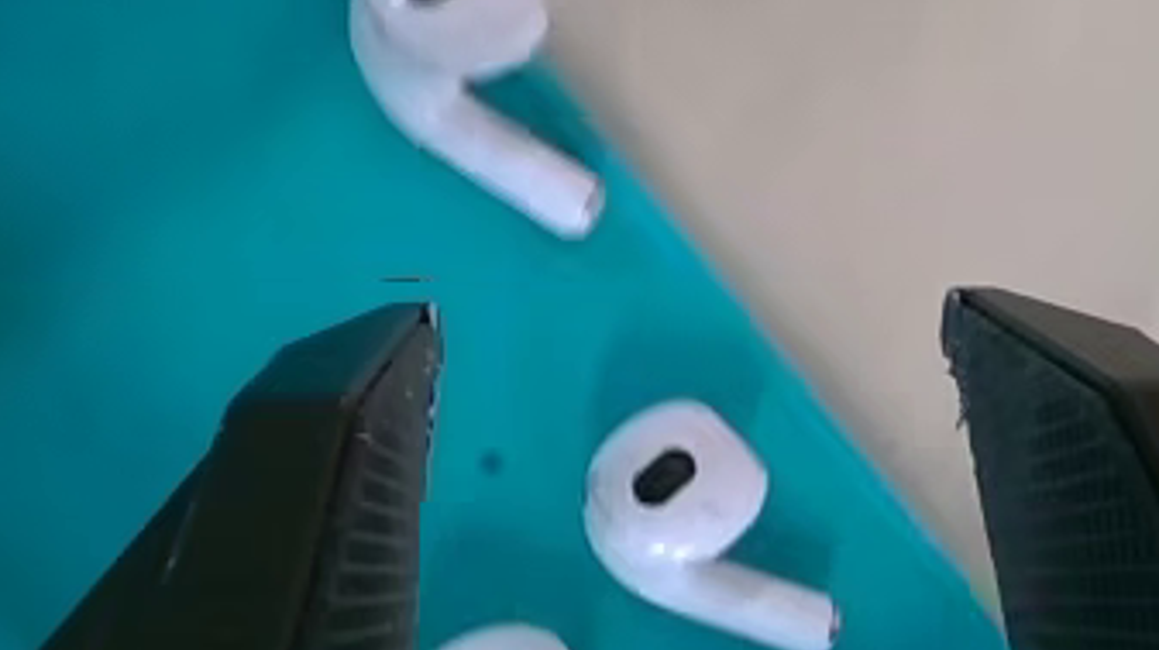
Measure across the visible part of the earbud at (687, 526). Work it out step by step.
Real span: about 3.0 cm
Edges: (633, 420), (743, 634)
Span in pixels = sqrt((743 - 633)^2 + (634 - 420)^2) = 241 px
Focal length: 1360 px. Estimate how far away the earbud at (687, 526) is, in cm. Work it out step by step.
Distance = focal length * real span / span in pixels = 1360 * 3.0 / 241 = 16.9 cm
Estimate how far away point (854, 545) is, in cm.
18.0
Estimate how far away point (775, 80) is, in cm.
18.2
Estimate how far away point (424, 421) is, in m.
0.102
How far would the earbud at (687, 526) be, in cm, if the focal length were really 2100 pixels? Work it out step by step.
Distance = focal length * real span / span in pixels = 2100 * 3.0 / 241 = 26.1 cm
